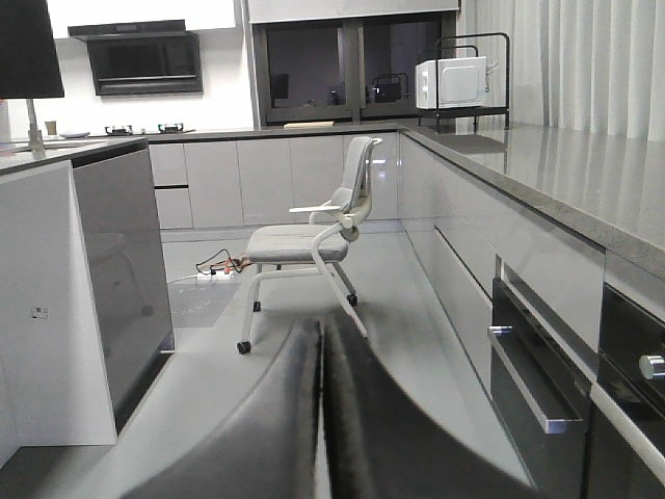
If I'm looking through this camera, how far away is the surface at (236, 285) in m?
Approx. 2.98 m

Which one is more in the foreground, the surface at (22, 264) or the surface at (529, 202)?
The surface at (529, 202)

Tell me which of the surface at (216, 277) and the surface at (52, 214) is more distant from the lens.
The surface at (216, 277)

